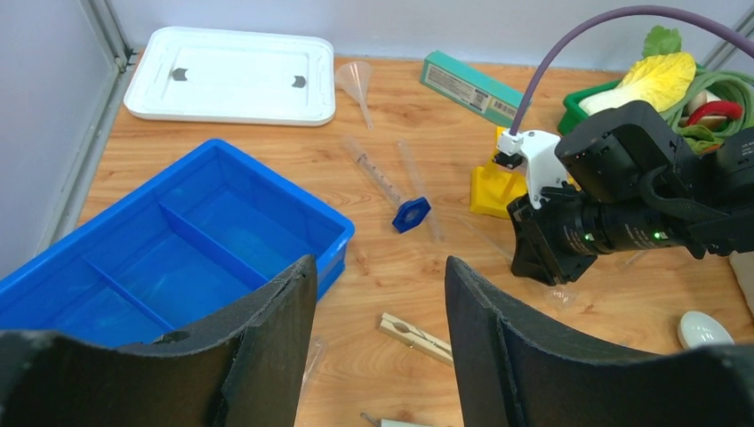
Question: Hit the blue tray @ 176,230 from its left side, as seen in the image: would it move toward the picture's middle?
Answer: Yes.

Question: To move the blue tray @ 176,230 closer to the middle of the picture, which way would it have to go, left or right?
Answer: Right.

